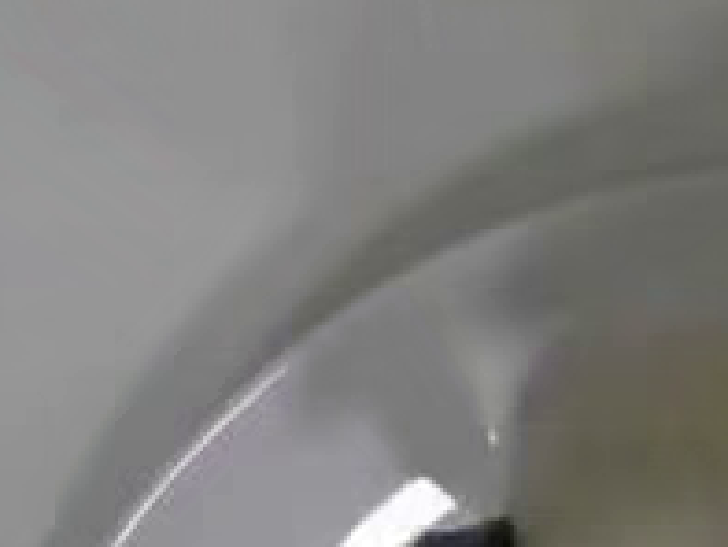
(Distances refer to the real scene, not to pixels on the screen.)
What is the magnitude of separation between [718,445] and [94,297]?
12.8cm

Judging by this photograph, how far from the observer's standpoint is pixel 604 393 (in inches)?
9.15

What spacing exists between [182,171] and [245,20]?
1.30 inches

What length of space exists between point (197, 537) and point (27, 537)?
46mm

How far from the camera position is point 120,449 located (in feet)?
0.849

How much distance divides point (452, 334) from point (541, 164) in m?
0.041

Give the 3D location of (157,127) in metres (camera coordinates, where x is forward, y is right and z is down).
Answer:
(0.259, -0.039, -0.029)

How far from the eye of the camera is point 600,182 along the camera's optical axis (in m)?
0.239

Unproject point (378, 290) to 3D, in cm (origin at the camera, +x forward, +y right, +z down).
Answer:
(22.3, 0.4, 0.3)

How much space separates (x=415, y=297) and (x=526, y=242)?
0.022m

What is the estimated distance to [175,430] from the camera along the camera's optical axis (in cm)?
25.6

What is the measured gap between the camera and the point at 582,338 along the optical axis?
0.220 metres

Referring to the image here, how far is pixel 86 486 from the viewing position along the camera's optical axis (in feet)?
0.854

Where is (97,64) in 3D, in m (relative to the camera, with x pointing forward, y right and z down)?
(0.262, -0.051, -0.042)

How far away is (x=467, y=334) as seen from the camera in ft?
0.739

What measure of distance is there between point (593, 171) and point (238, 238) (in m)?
0.072

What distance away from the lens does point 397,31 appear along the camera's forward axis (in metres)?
0.249

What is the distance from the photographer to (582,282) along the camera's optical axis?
0.723ft
